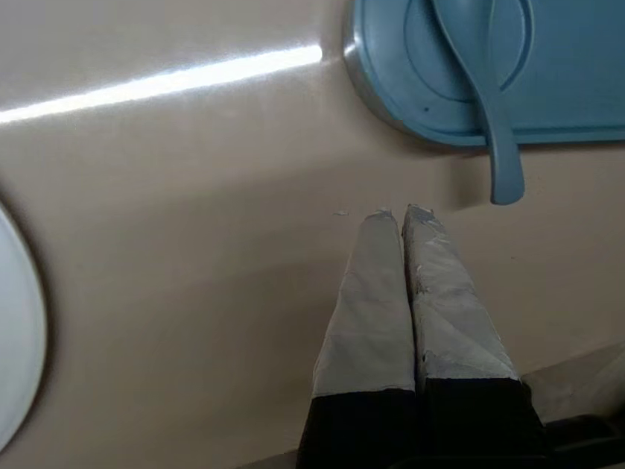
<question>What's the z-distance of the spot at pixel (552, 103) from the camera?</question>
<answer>0.288 m</answer>
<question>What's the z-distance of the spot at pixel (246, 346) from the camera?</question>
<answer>0.315 m</answer>
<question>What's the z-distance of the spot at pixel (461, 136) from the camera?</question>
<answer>0.255 m</answer>
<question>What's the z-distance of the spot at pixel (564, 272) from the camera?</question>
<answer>0.338 m</answer>
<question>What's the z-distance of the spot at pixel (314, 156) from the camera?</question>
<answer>0.300 m</answer>
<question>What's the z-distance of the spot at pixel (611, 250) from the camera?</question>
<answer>0.341 m</answer>
